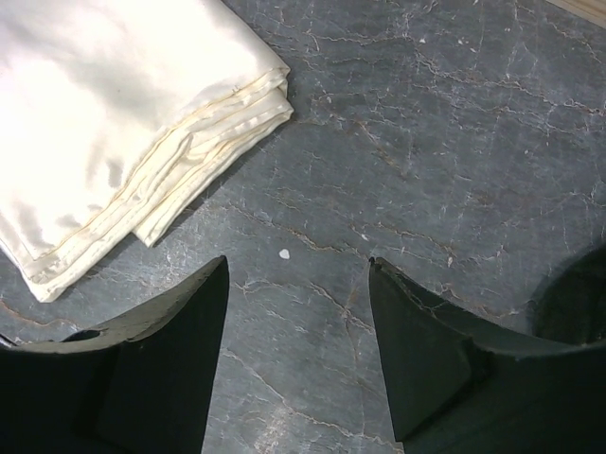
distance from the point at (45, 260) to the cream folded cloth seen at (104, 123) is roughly 9.9 centimetres
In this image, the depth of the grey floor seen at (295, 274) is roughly 24.9 centimetres.
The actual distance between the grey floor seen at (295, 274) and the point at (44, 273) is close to 16.4 centimetres.
